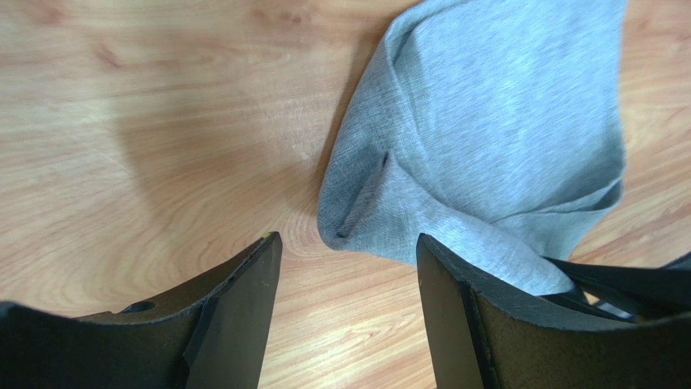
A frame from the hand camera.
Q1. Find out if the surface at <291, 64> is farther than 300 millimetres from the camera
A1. No

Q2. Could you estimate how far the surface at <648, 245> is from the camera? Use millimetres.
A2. Maybe 375 millimetres.

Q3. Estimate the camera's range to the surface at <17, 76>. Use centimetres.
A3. 12.0 centimetres, roughly.

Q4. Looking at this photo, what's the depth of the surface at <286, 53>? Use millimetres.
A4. That's 157 millimetres.

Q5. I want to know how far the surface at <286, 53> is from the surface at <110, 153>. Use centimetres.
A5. Around 8.4 centimetres, point to point.

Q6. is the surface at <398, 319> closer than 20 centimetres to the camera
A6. No

